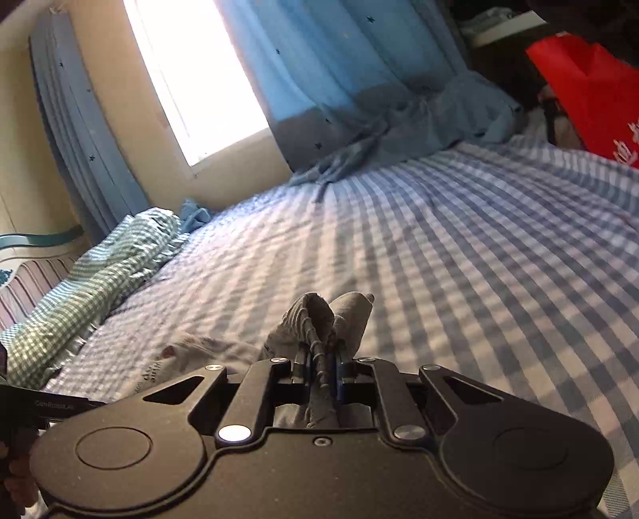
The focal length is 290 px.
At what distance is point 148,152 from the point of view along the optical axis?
1.280 meters

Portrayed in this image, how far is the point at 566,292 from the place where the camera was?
20.3 centimetres

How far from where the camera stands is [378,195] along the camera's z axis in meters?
0.638

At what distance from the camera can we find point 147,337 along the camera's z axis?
18.86 inches

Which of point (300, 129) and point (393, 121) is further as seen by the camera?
point (300, 129)

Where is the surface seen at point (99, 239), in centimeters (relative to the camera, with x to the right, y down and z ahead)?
(-128.3, -20.5, 135.2)

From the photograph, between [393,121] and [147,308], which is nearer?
[147,308]

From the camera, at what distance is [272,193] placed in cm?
123.1

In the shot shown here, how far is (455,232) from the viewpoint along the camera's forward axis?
374 millimetres

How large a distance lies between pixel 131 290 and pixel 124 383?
0.536 meters

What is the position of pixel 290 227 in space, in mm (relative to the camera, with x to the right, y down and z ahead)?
(-78, -113, 694)

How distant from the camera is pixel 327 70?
1073 millimetres

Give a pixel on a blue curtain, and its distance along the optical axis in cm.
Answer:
[360,72], 108.2 cm

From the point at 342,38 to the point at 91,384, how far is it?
58.01 inches

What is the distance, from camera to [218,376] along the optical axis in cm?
8.0

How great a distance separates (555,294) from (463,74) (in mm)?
1044

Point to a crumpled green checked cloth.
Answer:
(100,272)

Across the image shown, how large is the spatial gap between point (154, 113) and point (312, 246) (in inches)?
51.63

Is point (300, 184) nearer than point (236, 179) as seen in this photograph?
Yes
